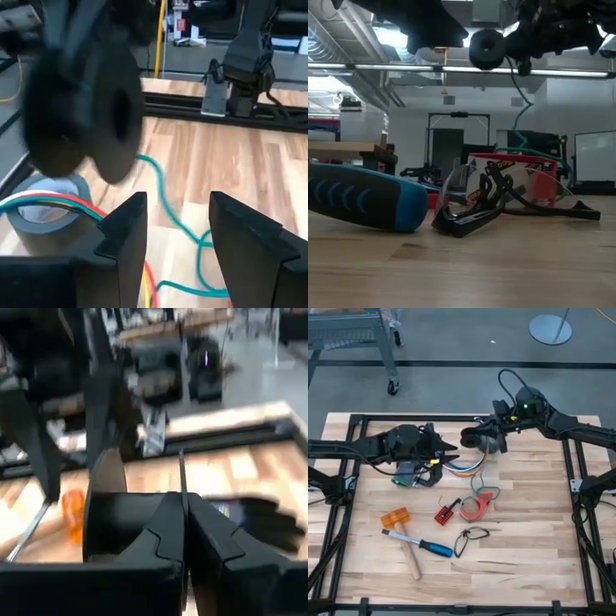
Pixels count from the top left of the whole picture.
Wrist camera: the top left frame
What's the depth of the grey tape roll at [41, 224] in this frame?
~32.7 cm.
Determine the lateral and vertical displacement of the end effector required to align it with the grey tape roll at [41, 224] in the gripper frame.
Left 13.5 cm, down 13.2 cm.
